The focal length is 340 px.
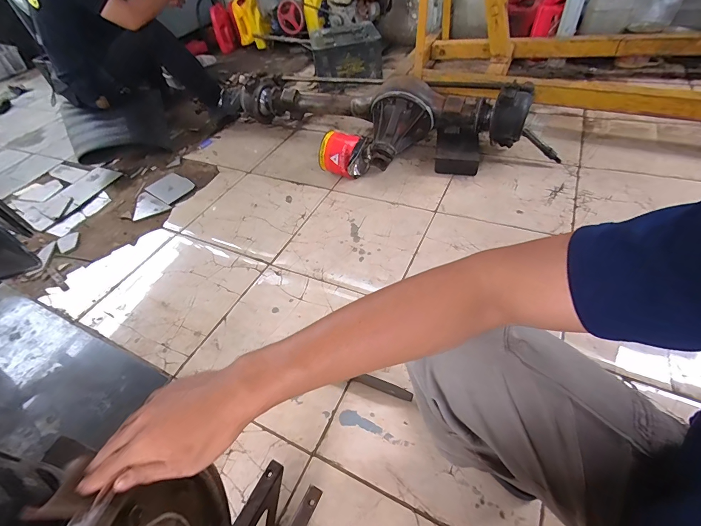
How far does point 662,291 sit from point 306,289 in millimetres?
844

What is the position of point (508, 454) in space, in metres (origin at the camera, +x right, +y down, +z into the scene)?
(0.163, 0.197, 0.351)

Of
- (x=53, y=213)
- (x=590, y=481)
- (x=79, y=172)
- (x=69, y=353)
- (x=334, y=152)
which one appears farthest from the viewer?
(x=79, y=172)

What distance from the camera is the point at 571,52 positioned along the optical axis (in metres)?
1.609

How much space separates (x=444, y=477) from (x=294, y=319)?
49.5 cm

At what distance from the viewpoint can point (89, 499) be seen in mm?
289

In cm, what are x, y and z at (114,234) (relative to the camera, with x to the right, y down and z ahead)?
(-87.2, -10.5, 125.8)

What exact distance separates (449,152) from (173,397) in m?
1.203

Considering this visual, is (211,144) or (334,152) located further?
(211,144)

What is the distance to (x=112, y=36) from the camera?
1346mm

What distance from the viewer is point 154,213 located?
1.320 meters

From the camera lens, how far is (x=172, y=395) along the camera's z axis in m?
0.295

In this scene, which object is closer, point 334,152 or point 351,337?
point 351,337

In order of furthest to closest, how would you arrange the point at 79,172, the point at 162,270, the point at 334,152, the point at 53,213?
the point at 79,172
the point at 53,213
the point at 334,152
the point at 162,270

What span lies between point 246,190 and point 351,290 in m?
0.700

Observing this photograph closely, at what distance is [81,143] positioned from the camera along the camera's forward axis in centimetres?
149.4

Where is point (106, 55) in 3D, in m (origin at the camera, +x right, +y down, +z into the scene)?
(-0.984, -0.833, 1.370)

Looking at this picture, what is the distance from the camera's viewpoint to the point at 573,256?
0.787 ft

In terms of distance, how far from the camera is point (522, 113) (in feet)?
3.791

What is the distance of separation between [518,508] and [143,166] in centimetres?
181.4

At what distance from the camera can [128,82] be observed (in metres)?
1.502

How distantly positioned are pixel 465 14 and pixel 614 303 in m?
2.428

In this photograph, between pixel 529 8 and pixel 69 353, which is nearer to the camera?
pixel 69 353
